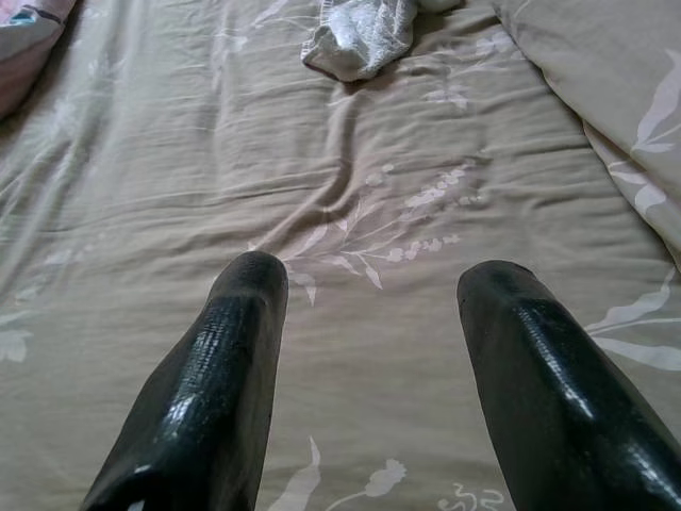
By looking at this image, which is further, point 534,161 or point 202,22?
point 202,22

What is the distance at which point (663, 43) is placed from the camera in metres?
0.309

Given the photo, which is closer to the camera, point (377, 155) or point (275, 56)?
point (377, 155)

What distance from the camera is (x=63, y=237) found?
464 mm

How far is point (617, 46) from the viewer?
0.325m

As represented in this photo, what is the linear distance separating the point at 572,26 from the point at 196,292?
41.0cm

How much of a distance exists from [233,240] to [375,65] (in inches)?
10.47

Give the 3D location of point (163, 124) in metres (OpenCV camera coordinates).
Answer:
(-0.224, -0.164, 0.531)

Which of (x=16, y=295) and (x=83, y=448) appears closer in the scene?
(x=83, y=448)

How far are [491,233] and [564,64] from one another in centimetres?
17.3

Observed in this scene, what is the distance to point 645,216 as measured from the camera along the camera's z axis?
0.332 metres

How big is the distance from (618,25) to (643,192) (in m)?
0.133

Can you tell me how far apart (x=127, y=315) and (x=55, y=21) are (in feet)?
1.675

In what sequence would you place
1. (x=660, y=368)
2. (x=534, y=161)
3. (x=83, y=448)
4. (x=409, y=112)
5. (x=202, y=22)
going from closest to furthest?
(x=660, y=368) → (x=83, y=448) → (x=534, y=161) → (x=409, y=112) → (x=202, y=22)

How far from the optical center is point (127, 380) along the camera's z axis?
370 millimetres

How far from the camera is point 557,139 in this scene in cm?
41.7

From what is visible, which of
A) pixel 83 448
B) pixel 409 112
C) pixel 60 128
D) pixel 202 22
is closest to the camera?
pixel 83 448

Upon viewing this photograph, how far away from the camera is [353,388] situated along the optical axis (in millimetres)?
333

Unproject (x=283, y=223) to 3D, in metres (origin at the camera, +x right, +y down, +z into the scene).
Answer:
(-0.060, -0.033, 0.429)

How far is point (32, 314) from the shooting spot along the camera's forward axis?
42.1 centimetres

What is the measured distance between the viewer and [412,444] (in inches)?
11.95

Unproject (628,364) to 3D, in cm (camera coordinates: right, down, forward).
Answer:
(20.5, 7.8, 30.4)

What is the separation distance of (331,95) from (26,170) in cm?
38.5
